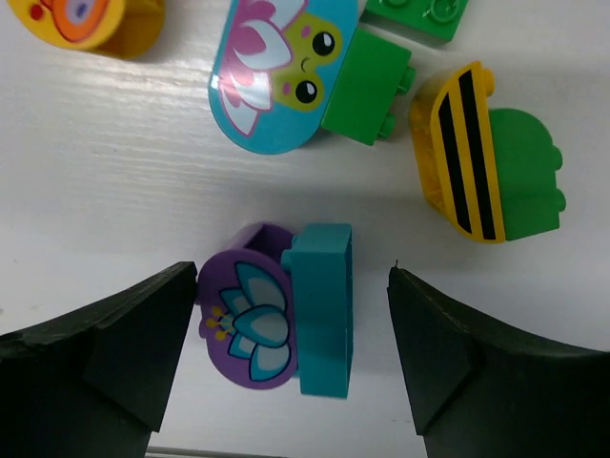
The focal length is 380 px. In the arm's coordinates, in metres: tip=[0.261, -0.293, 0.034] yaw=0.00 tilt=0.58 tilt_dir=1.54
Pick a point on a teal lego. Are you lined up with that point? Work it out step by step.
Teal lego: pixel (318, 258)
Spot straight below the gripper: (289, 274)
Offset right in the picture: about 0.011 m
Offset up in the picture: about 0.013 m
Picture right, in the arm's axes = (cos(yaw), sin(yaw)) = (cos(0.00), sin(0.00)) = (1.000, 0.000)
Picture up, in the arm's axes = (-sin(yaw), cos(yaw)) = (0.000, 1.000)
Move = offset right * picture right + offset up * picture up = 0.011 * (1.000, 0.000) + 0.013 * (0.000, 1.000) = (0.011, 0.013) m
Target = tip + move = (0.261, -0.293) + (0.011, 0.013) = (0.272, -0.280) m
Distance to move = sqrt(0.011^2 + 0.013^2) = 0.017 m
Lined up (within 0.02 m)? 0.017 < 0.02, so yes
